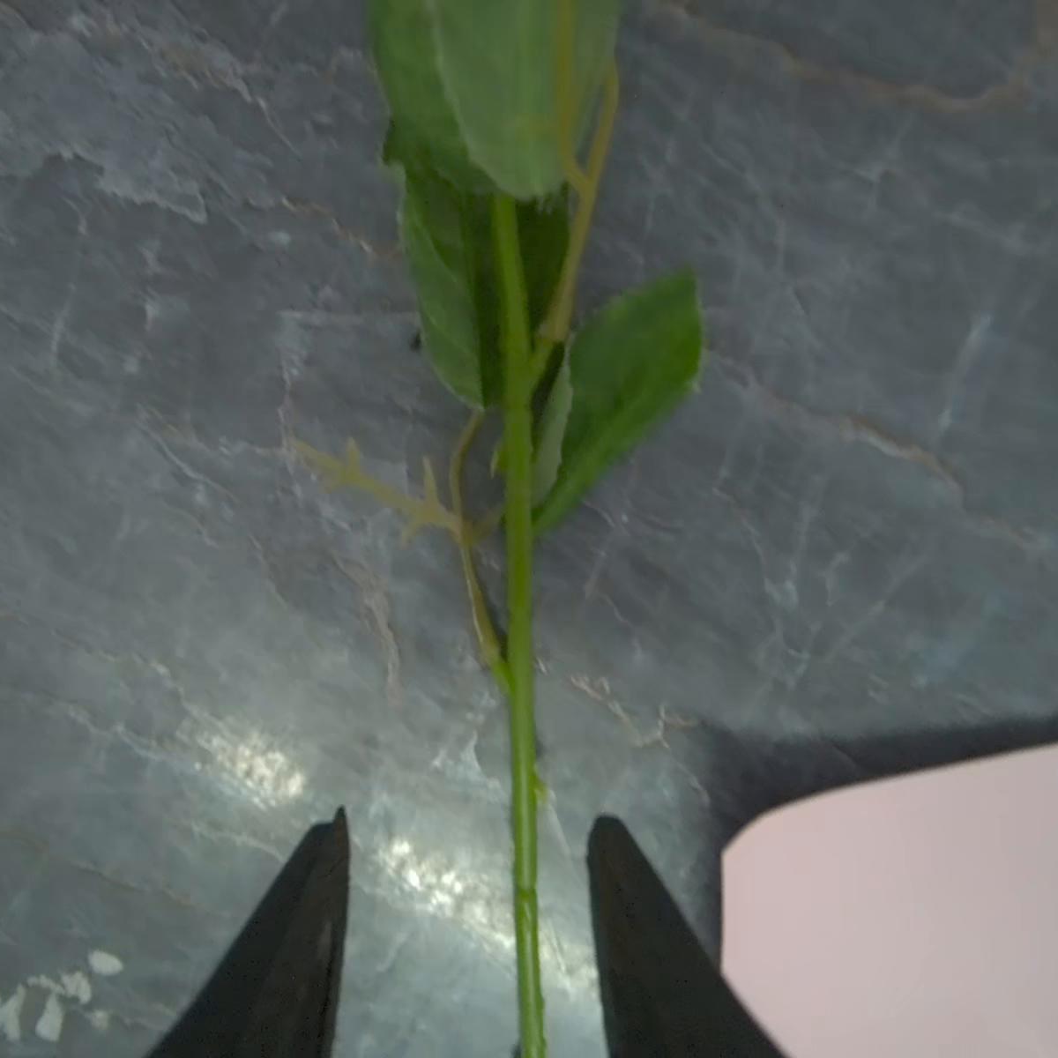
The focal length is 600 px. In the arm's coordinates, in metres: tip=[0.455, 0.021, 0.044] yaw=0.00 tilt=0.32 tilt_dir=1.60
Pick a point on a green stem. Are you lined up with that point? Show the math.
Green stem: pixel (517, 343)
Spot straight below the gripper: (448, 755)
Gap right in the picture: about 0.011 m
Gap up in the picture: about 0.077 m
Picture right, in the arm's axes = (cos(yaw), sin(yaw)) = (cos(0.00), sin(0.00)) = (1.000, 0.000)
Picture up, in the arm's axes = (-sin(yaw), cos(yaw)) = (0.000, 1.000)
Move = gap right * picture right + gap up * picture up = 0.011 * (1.000, 0.000) + 0.077 * (0.000, 1.000) = (0.011, 0.077) m
Goal = tip + move = (0.455, 0.021) + (0.011, 0.077) = (0.466, 0.098) m
Length of the move = sqrt(0.011^2 + 0.077^2) = 0.078 m
Lined up (within 0.02 m)? 0.078 >= 0.02, so no
